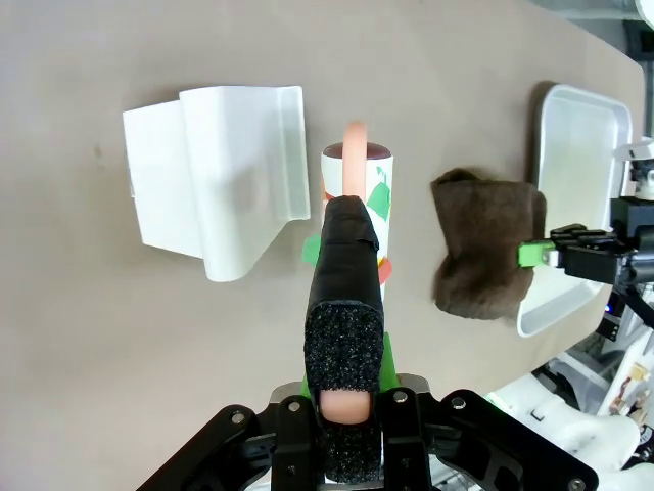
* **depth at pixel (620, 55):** 44cm
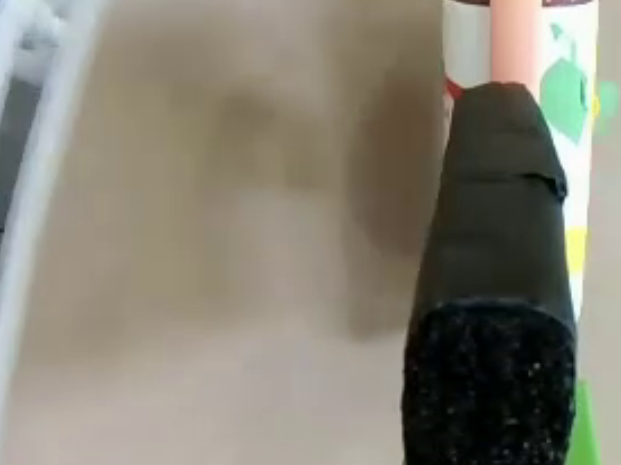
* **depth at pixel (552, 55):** 18cm
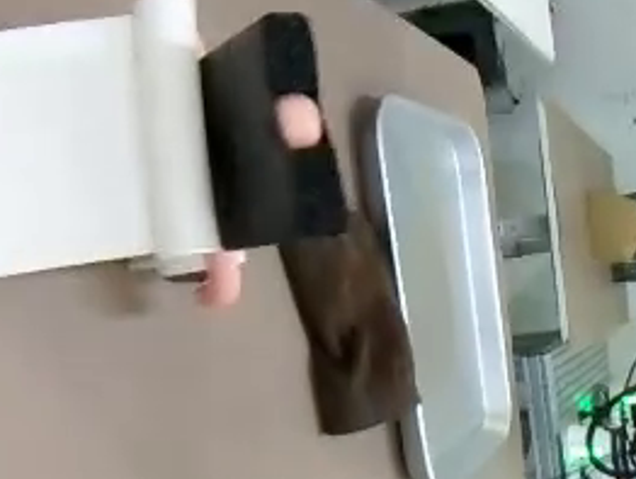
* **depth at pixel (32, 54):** 36cm
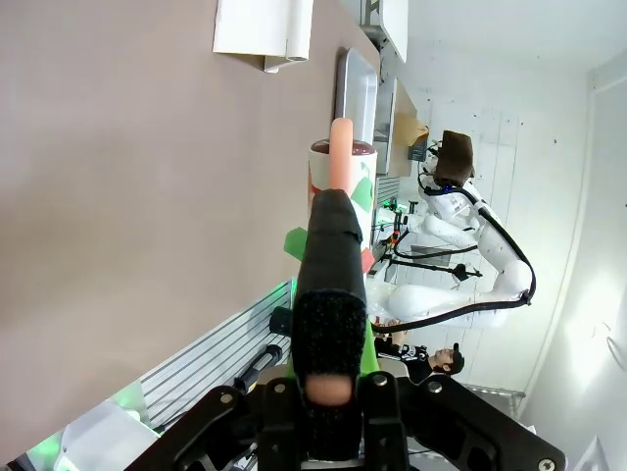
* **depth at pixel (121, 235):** 29cm
